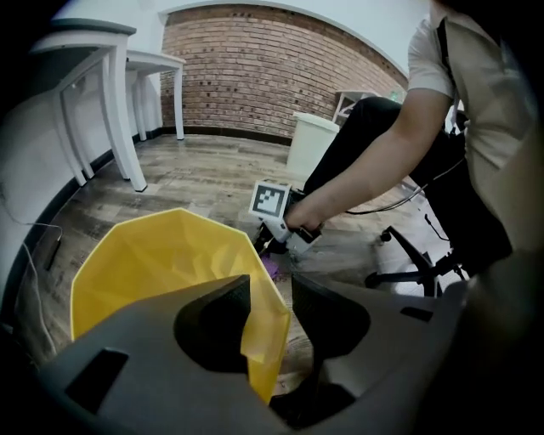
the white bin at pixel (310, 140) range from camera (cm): 76.8
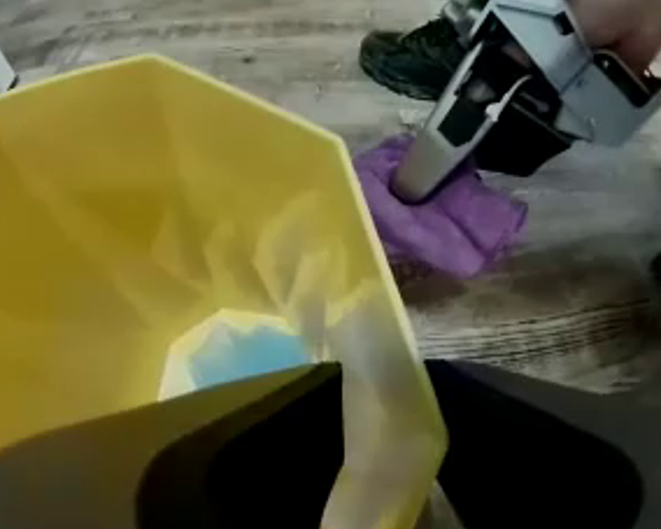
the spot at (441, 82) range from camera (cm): 45.4
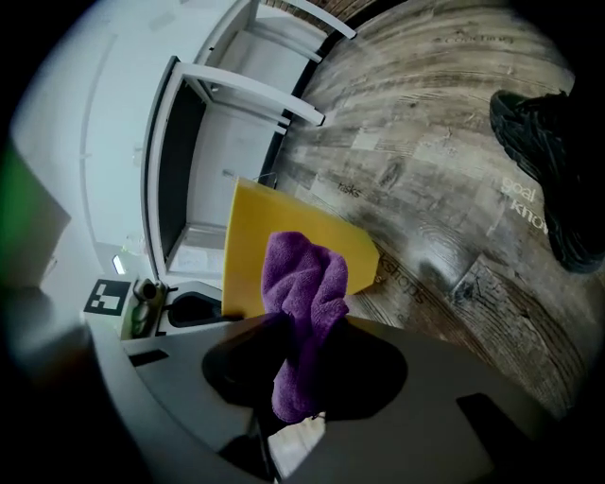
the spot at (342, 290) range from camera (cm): 9.7
